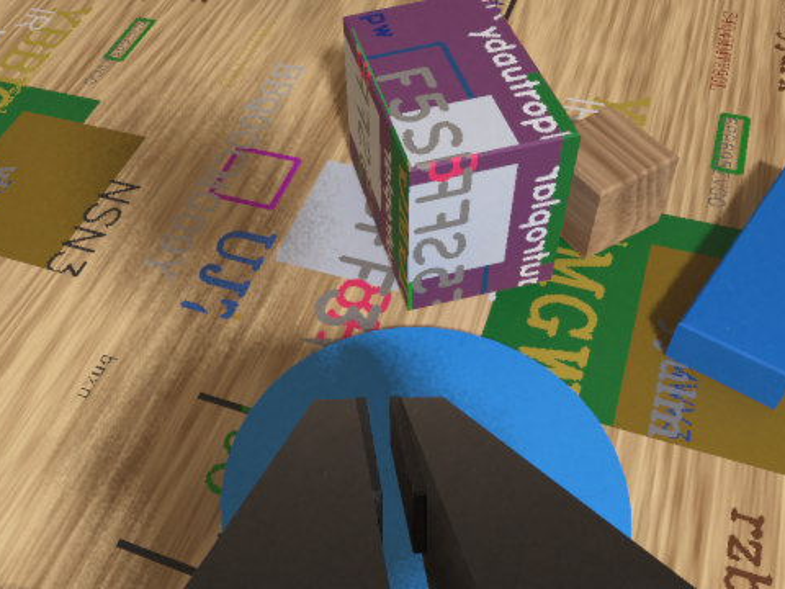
From the tips of the fingers, how far is it to the block @ column 759, row 296?
0.135 metres
Move the jaws to point at the box @ column 457, row 148: how far each way?
Right by 0.024 metres, then up by 0.045 metres
Determine whether the gripper is lined up with pixel column 288, row 265 to a tolerance of 0.009 metres. True or false?
False
